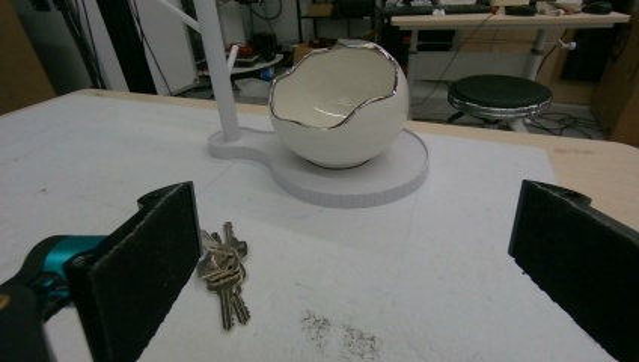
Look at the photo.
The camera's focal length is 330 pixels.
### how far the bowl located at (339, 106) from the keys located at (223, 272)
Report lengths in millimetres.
221 mm.

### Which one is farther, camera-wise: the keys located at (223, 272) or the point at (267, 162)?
The point at (267, 162).

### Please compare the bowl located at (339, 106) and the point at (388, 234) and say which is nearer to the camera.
The point at (388, 234).

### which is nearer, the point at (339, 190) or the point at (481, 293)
The point at (481, 293).

